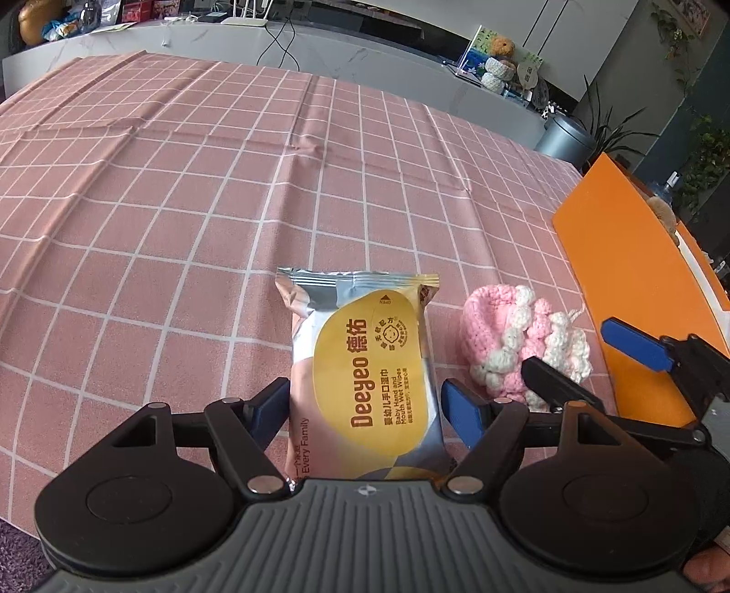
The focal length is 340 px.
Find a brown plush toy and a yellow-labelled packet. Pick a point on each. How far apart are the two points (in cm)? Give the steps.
Brown plush toy: pixel (503, 48), depth: about 115.8 cm
Yellow-labelled packet: pixel (363, 417), depth: about 11.8 cm
Difference across the image: about 140.1 cm
Depth difference = 115.8 - 11.8 = 104.0 cm
Total distance = sqrt(difference across the image^2 + depth difference^2) = sqrt(140.1^2 + 104.0^2) = 174.5 cm
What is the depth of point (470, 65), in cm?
132.0
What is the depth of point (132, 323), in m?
0.154
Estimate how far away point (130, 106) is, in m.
0.273
